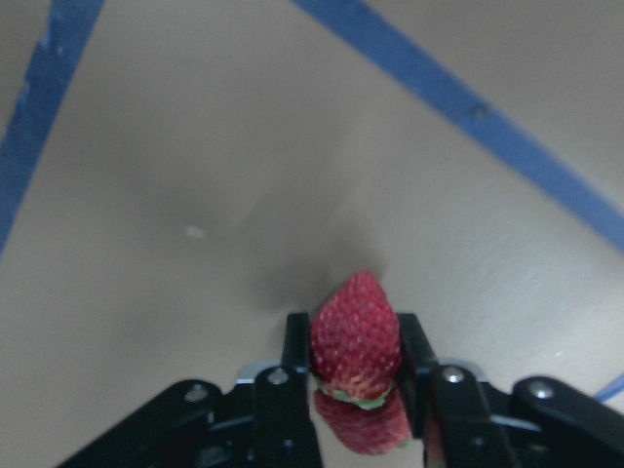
Query: How far is the surface at (x=232, y=375) from the surface at (x=582, y=314), in inches?
Result: 5.2 inches
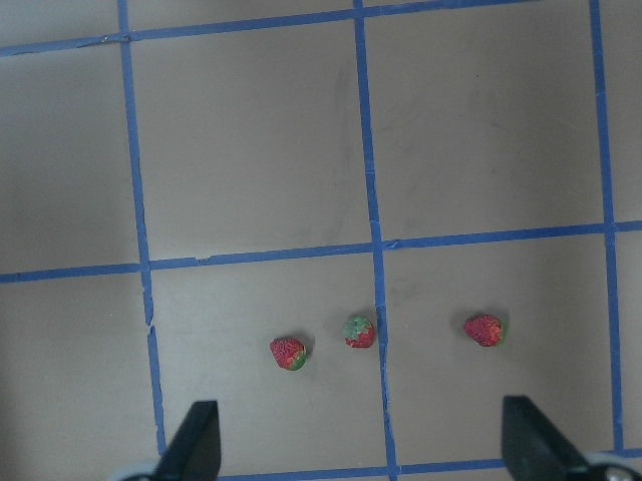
Query: How far is the surface at (x=557, y=104) from the surface at (x=241, y=162), in inches?
Result: 12.9 inches
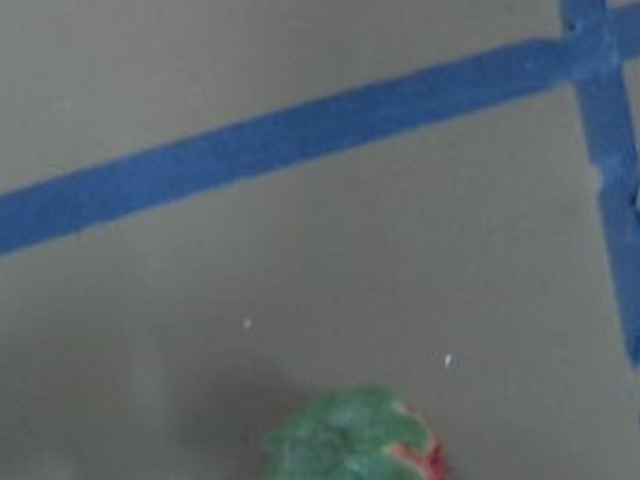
Query: How far is the surface at (x=541, y=109) from the surface at (x=420, y=254), in inches?
Result: 1.4 inches
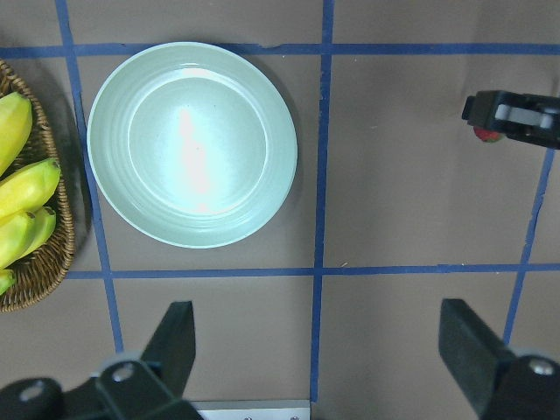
Query: How far is the surface at (x=155, y=24) from the surface at (x=73, y=186), in inches?
Result: 7.3 inches
